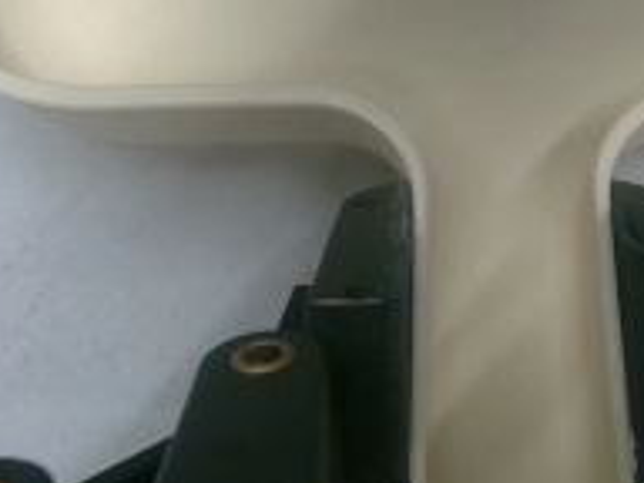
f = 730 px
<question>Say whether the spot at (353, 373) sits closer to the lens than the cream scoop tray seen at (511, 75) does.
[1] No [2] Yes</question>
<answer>2</answer>
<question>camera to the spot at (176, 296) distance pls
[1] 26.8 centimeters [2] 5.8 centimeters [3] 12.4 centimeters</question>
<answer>3</answer>
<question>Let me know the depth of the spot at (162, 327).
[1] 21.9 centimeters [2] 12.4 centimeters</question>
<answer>2</answer>
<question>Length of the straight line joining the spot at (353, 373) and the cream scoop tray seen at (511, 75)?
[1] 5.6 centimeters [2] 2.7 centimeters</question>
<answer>1</answer>
